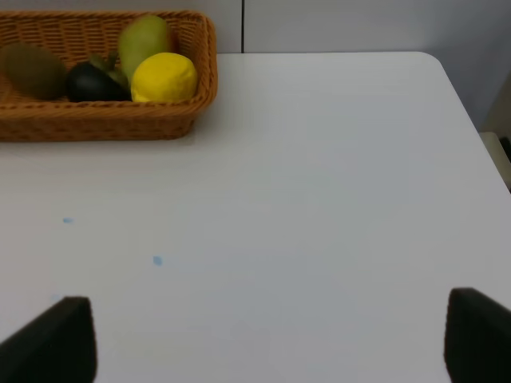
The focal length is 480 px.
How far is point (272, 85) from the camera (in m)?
0.624
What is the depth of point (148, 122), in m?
0.507
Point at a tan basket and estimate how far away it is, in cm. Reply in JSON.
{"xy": [73, 35], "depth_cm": 60.9}
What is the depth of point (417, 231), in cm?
46.5
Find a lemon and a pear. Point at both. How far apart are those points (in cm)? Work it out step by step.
Lemon: at (165, 76), depth ≈ 50.7 cm
Pear: at (144, 39), depth ≈ 54.5 cm
Gap in the image plane ≈ 5.8 cm
Depth gap = 54.5 - 50.7 = 3.8 cm
Distance = sqrt(gap in the image plane^2 + depth gap^2) = sqrt(5.8^2 + 3.8^2) = 6.9 cm
